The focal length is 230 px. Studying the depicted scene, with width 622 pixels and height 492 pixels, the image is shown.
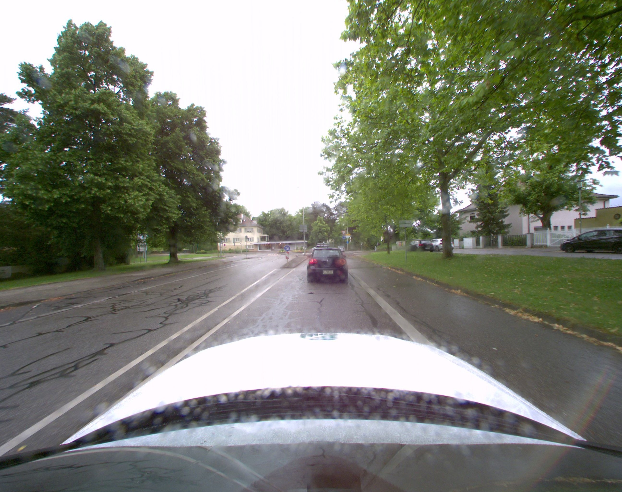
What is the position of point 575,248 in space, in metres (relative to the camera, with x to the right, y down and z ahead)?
(17.76, 0.27, 15.89)

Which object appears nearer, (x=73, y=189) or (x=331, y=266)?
(x=331, y=266)

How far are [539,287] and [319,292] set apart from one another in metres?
6.22

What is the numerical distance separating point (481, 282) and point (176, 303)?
9.77 meters

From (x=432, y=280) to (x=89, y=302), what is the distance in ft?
40.9

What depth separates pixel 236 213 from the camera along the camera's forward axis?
2789 centimetres

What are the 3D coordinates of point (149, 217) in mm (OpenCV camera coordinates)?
(-12815, -2106, 17952)

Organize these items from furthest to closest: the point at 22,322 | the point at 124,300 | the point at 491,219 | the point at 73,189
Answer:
the point at 491,219, the point at 73,189, the point at 124,300, the point at 22,322

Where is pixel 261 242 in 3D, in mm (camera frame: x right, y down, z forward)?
(-18319, -571, 79452)

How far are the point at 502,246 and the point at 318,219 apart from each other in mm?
51817

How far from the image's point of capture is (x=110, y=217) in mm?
14430

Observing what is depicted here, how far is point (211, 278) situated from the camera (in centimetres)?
1192

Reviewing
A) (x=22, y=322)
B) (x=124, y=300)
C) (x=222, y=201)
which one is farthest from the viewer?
(x=222, y=201)

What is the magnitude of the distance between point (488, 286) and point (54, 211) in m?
21.0

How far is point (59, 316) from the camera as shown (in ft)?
19.4

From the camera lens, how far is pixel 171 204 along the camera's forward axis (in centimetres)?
1797

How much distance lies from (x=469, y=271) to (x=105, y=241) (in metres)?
25.8

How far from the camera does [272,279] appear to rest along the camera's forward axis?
35.4 feet

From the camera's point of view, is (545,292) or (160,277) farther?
(160,277)

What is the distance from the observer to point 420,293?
735cm

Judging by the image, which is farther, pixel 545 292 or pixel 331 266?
pixel 331 266

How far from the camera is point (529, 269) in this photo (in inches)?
356

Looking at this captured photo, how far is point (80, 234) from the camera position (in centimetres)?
1590
